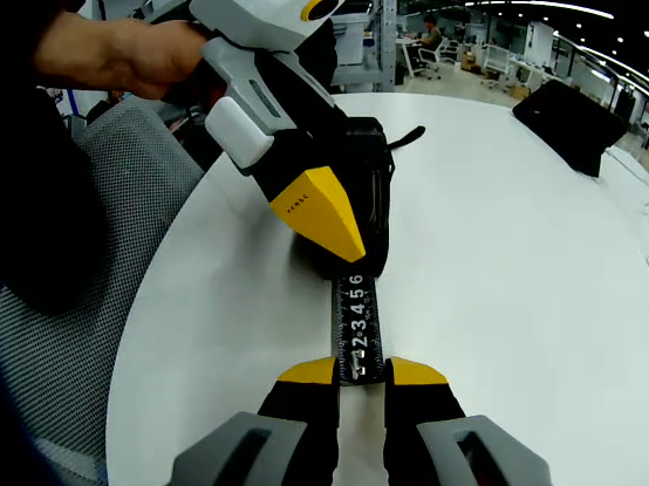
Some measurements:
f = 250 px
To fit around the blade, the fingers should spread 2 cm.
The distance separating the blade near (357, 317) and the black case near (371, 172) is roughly 8 cm.
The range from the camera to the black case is 13 cm.
